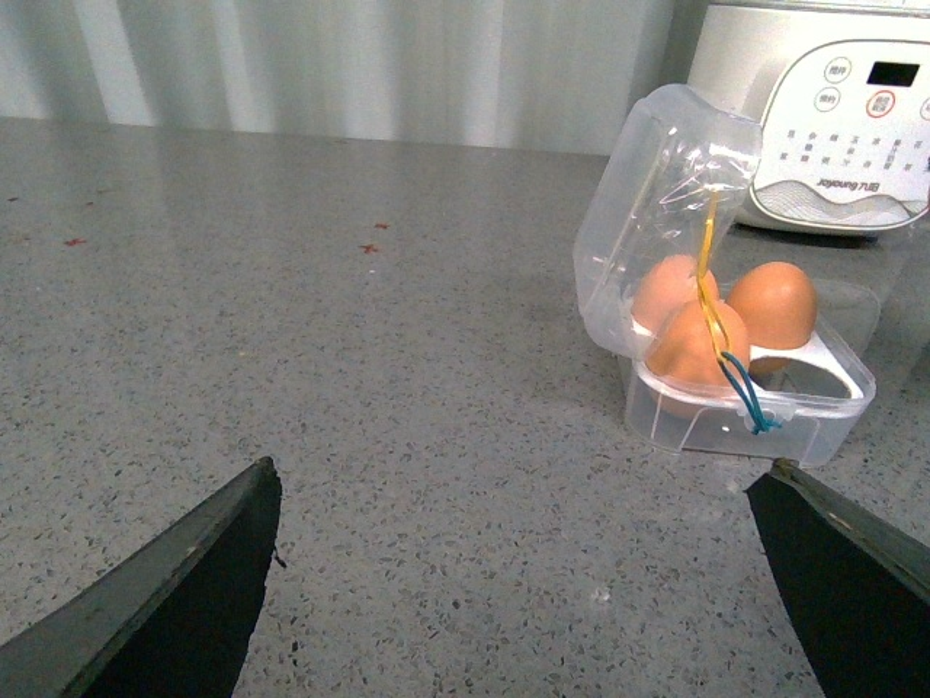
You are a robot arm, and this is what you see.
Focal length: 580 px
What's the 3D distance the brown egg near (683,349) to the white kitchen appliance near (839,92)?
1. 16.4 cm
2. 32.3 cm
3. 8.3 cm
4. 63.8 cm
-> 2.
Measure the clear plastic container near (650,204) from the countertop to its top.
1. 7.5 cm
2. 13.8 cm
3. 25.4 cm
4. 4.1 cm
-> 2.
